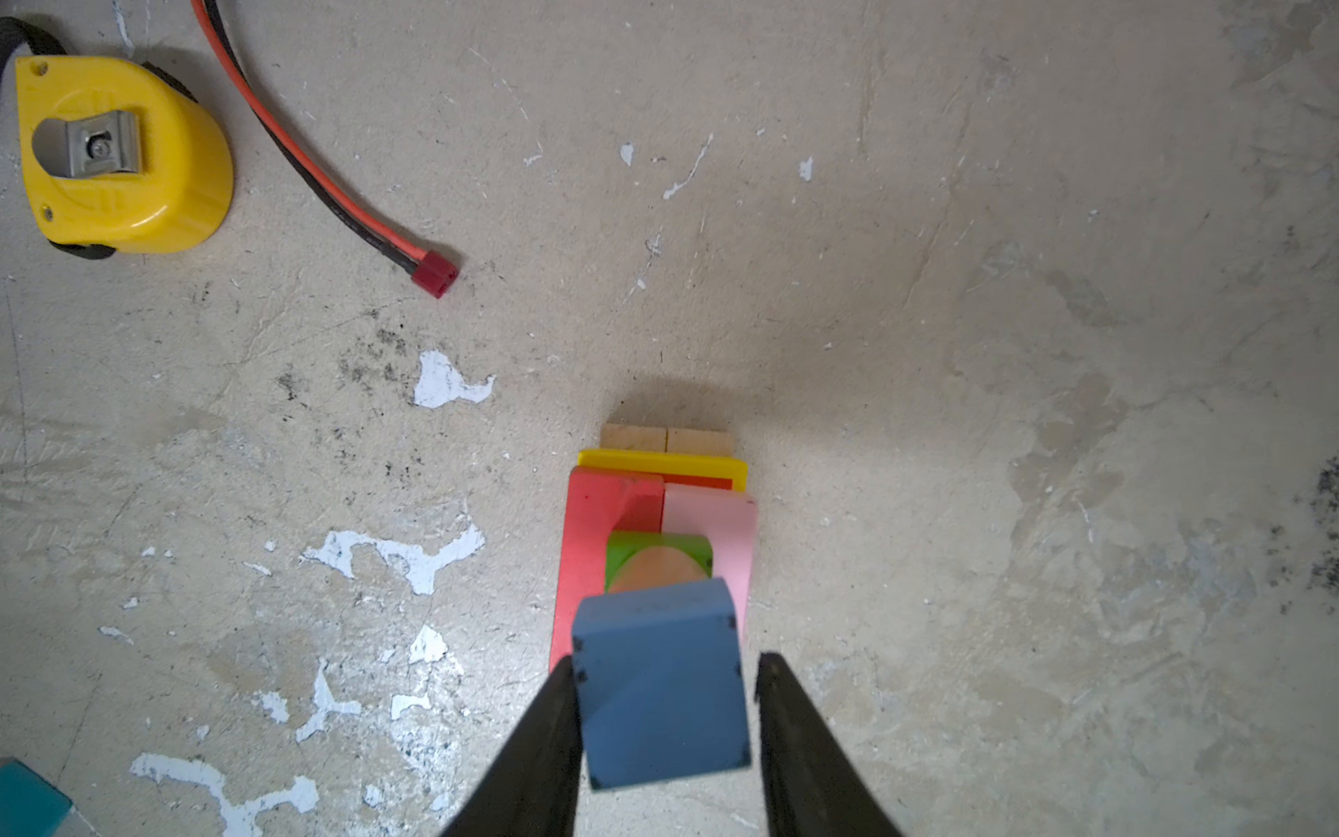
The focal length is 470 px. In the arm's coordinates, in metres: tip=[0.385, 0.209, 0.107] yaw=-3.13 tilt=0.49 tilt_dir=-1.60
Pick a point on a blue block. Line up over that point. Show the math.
Blue block: pixel (662, 710)
Spot straight below the gripper: (663, 684)
Gap right in the picture ~ 0.000 m
Gap up in the picture ~ 0.001 m
Picture right, in the arm's axes = (cos(yaw), sin(yaw)) = (cos(-3.13), sin(-3.13)) = (-1.000, -0.012)
Picture up, in the arm's axes = (-sin(yaw), cos(yaw)) = (0.012, -1.000)
Move = gap right * picture right + gap up * picture up = 0.000 * (-1.000, -0.012) + 0.001 * (0.012, -1.000) = (0.000, -0.001) m
Target = tip + move = (0.385, 0.209) + (0.000, -0.001) = (0.385, 0.208) m
Distance to move = sqrt(0.000**2 + (-0.001)**2) = 0.001 m
Lined up already (within 0.02 m)? 0.001 < 0.02, so yes
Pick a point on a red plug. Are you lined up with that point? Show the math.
Red plug: pixel (434, 274)
Spot straight below the gripper: (663, 684)
Gap right in the picture ~ -0.083 m
Gap up in the picture ~ 0.102 m
Picture right, in the arm's axes = (cos(yaw), sin(yaw)) = (cos(-3.13), sin(-3.13)) = (-1.000, -0.012)
Picture up, in the arm's axes = (-sin(yaw), cos(yaw)) = (0.012, -1.000)
Move = gap right * picture right + gap up * picture up = -0.083 * (-1.000, -0.012) + 0.102 * (0.012, -1.000) = (0.084, -0.101) m
Target = tip + move = (0.385, 0.209) + (0.084, -0.101) = (0.469, 0.108) m
Distance to move = sqrt(0.084**2 + (-0.101)**2) = 0.131 m
Lined up (within 0.02 m)? 0.131 >= 0.02, so no
